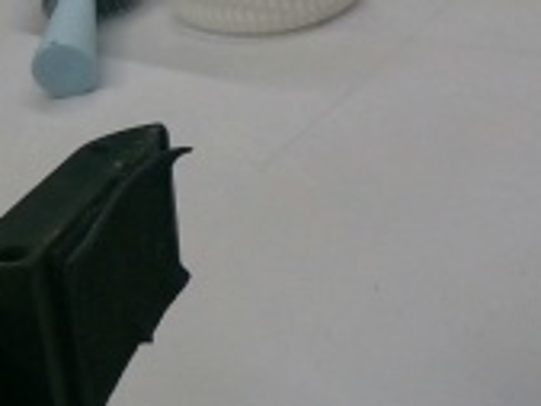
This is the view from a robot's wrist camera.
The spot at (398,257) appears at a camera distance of 8.9 in.
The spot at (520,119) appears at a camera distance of 11.0 in.
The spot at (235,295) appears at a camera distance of 9.0 in.
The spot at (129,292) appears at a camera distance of 3.6 in.
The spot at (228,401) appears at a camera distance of 7.7 in.
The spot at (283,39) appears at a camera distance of 15.3 in.
